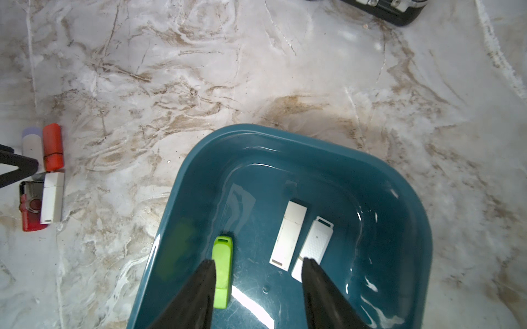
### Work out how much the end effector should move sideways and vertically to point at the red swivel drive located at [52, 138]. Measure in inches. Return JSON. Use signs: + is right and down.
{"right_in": -10.2, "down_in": -0.4}

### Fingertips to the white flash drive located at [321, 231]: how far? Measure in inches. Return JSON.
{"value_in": 3.4}

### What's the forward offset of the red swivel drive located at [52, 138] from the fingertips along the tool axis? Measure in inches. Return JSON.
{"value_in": 6.0}

